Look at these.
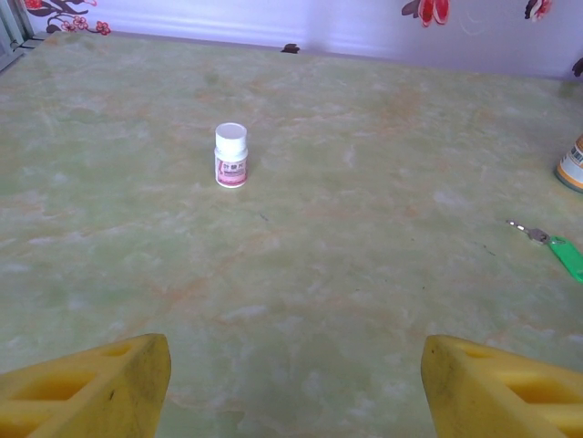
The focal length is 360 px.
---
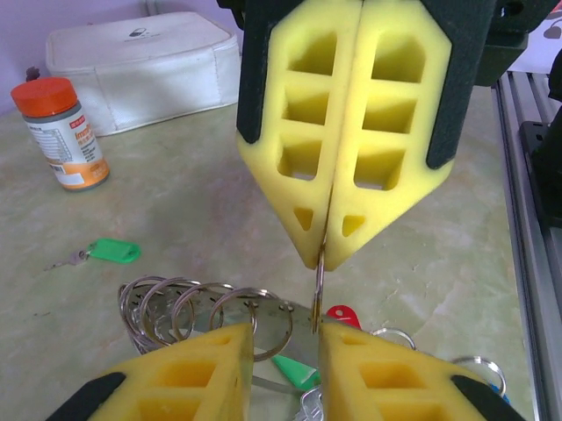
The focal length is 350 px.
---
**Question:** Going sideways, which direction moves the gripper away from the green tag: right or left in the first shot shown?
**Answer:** Left

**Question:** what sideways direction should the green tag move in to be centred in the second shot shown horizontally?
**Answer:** Right

